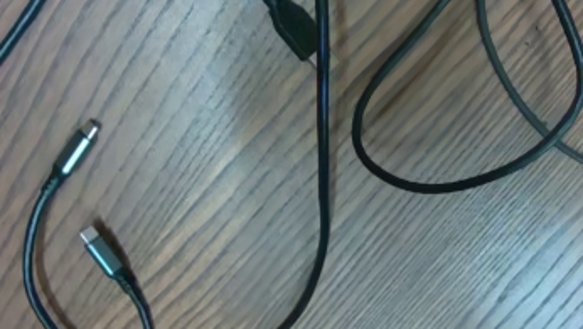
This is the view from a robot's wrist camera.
| Euclidean distance the surface at (x=206, y=132) to the black plug at (x=294, y=27) | 7.0 cm |
| the surface at (x=256, y=44)–the surface at (x=88, y=253) distance | 14.5 cm |
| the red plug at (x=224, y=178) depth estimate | no red plug in view |
| the surface at (x=251, y=216) camera range | 29.7 cm |
